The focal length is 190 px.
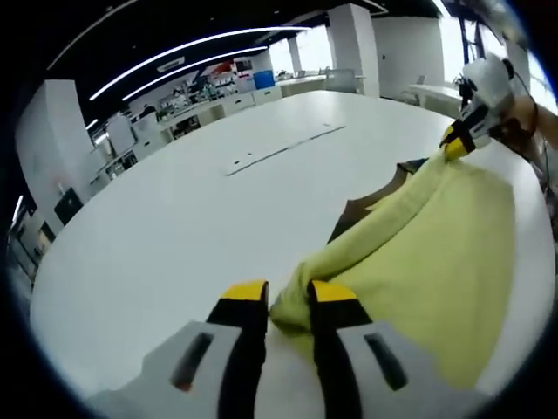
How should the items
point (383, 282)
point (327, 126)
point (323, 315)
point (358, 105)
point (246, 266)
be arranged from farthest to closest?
point (358, 105) > point (327, 126) > point (246, 266) > point (383, 282) > point (323, 315)

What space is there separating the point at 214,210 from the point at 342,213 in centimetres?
16.7

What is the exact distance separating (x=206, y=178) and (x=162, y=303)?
9.42 inches

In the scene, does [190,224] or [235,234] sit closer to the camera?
[235,234]

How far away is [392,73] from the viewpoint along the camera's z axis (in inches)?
120.87

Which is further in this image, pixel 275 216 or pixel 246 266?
pixel 275 216

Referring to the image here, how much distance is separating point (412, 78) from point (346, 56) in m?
1.655

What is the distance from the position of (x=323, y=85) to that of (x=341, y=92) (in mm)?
371

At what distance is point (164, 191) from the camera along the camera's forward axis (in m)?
0.329

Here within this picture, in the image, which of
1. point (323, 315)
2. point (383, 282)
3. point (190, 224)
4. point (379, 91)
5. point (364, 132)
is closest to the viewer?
point (323, 315)

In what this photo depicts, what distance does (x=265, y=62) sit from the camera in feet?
16.119

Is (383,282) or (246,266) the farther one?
(246,266)

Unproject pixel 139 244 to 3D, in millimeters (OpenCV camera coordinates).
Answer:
(-230, 60, 216)

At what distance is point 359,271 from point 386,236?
40 mm

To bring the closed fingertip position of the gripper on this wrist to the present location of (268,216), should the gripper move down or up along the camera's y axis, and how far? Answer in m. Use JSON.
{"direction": "up", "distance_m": 0.038}

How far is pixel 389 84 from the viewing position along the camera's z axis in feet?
10.949

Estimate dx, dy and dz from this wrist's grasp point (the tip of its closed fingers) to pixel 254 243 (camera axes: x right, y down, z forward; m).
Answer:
(-0.031, -0.013, 0.061)

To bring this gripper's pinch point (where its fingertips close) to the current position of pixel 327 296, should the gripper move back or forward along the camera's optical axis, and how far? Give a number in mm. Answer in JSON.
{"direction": "back", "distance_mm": 35}

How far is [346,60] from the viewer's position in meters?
3.021

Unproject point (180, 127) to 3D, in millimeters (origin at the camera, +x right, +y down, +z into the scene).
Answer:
(-2610, -1957, 3713)

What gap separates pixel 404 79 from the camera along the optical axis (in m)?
2.929

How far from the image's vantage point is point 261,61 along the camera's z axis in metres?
4.889

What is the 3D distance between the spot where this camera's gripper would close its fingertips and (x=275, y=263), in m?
0.039

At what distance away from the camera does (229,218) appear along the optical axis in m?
0.222

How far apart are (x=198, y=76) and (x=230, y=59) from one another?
120.0 cm

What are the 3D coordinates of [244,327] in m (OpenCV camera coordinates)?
(-0.018, 0.052, 0.065)

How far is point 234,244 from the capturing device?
18.8 centimetres
